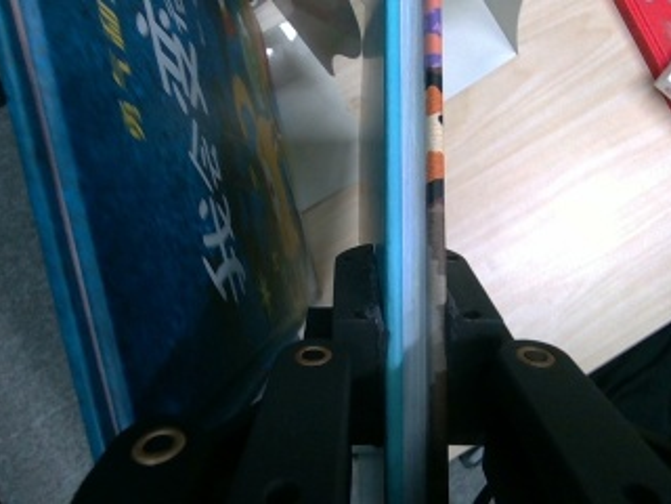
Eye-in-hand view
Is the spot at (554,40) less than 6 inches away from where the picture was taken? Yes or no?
No.
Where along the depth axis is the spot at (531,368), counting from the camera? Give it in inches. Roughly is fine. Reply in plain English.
That's 3 inches.
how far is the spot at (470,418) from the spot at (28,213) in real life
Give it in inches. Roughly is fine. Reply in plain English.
roughly 46 inches
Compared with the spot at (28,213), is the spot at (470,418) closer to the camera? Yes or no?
Yes.
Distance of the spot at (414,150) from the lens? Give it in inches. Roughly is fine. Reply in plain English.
It's 3 inches away.
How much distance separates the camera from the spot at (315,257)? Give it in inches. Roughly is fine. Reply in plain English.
I'd say 14 inches.
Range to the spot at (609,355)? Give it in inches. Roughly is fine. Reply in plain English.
14 inches.
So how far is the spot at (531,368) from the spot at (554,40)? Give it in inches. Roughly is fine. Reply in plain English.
About 15 inches.
